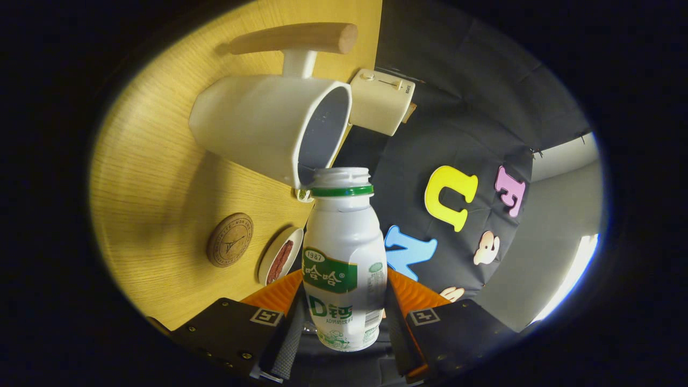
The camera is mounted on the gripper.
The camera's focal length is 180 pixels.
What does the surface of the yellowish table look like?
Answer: It has a light wood grain with fine streaks running across it.
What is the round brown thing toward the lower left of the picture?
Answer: A round coaster with a dark design
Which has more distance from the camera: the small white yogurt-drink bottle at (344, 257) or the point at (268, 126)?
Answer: That would be the small white yogurt-drink bottle.
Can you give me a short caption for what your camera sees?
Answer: Gripper holding a drink bottle near a white pitcher
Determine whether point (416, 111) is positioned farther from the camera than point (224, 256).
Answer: Yes.
